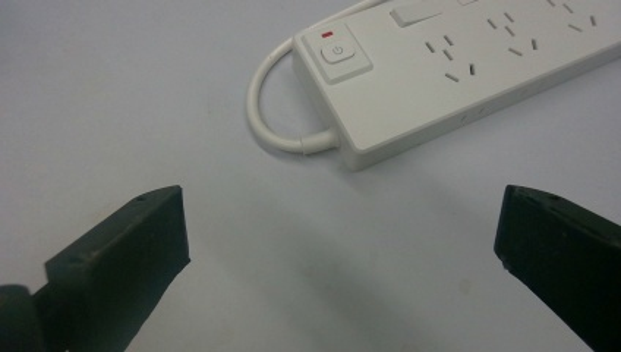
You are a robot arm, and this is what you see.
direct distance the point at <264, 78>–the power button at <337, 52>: 5.1cm
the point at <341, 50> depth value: 17.9cm
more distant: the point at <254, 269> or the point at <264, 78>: the point at <264, 78>
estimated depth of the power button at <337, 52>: 17.9cm
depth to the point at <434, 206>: 17.5cm
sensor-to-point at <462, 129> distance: 19.2cm
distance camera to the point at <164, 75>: 20.5cm
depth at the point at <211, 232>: 16.9cm
